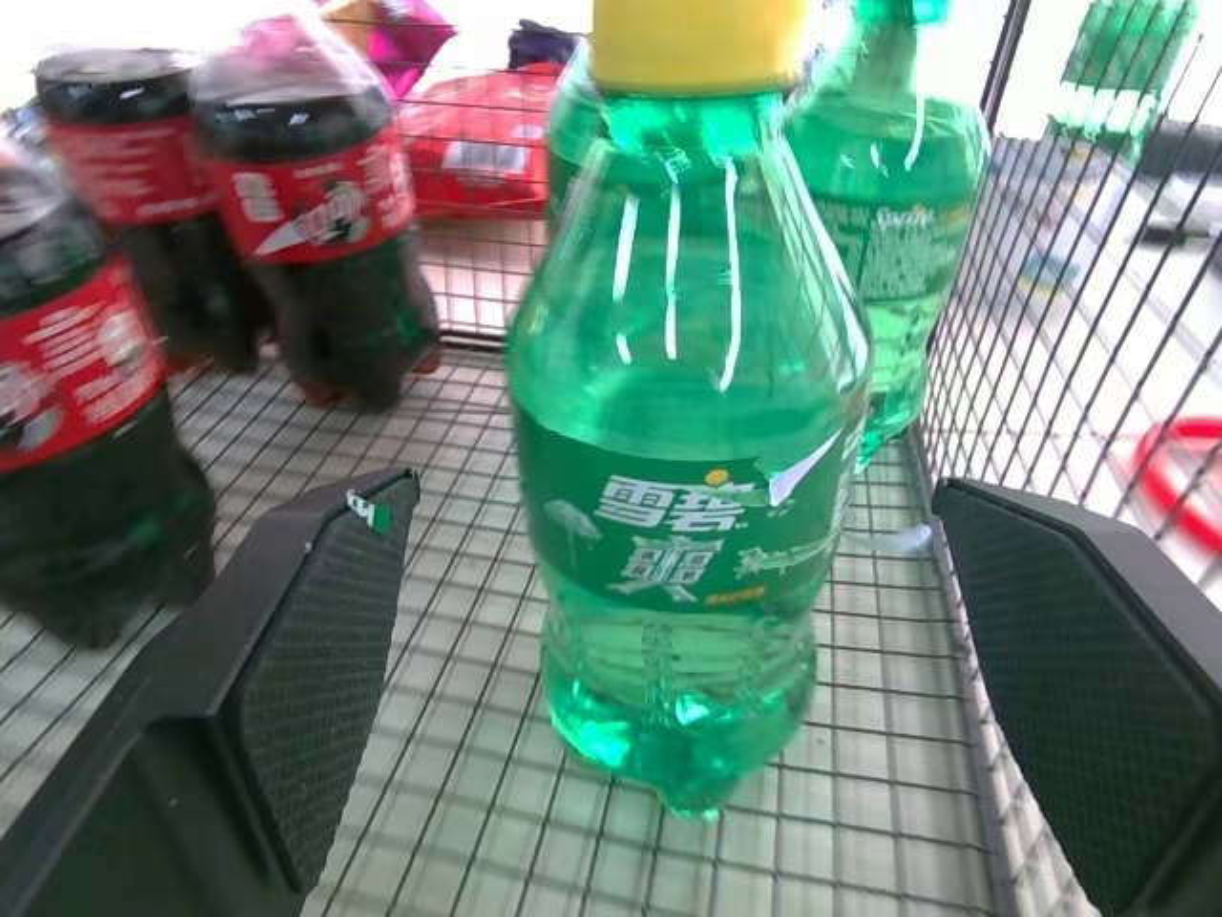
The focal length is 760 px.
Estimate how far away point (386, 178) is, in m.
0.248
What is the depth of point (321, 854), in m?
0.069
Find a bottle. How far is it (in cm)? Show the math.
Position in the image: (652, 535)
Endpoints: (514, 407), (863, 407)
Size in pixels = 863 - 514 = 349 px
Real size ≈ 5.7 cm
Depth = focal length × real size / size in pixels = 760 × 5.7 / 349 = 12.4 cm
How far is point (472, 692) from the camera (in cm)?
20.3
